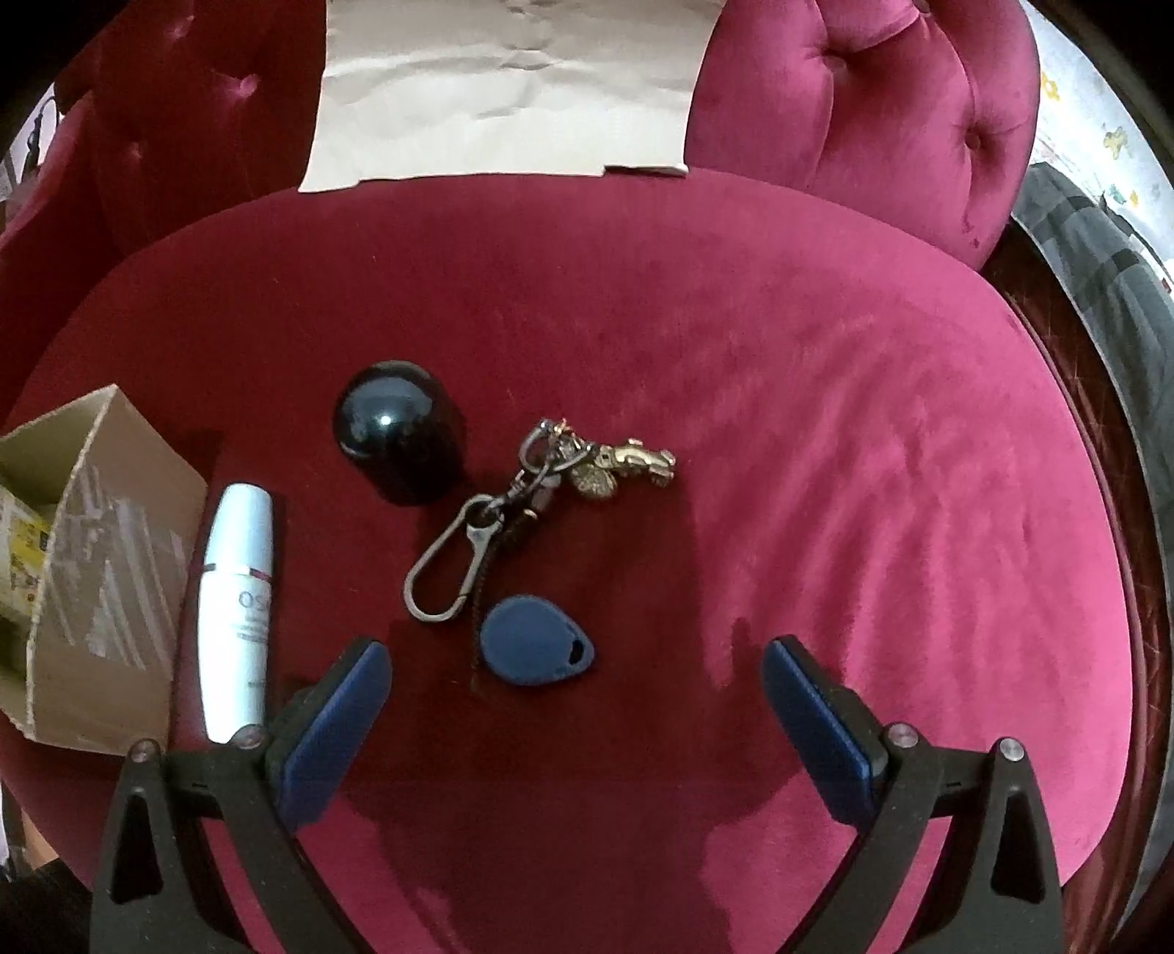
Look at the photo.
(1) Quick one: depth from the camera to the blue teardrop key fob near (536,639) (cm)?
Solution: About 13 cm.
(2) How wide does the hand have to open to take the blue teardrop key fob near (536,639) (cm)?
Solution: About 3 cm.
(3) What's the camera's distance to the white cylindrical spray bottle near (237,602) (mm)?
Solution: About 108 mm.
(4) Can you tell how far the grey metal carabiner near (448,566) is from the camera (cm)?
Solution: About 14 cm.
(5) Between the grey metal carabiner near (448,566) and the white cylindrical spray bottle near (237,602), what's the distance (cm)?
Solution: About 7 cm.
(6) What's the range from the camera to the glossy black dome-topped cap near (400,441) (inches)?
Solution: About 5 in.
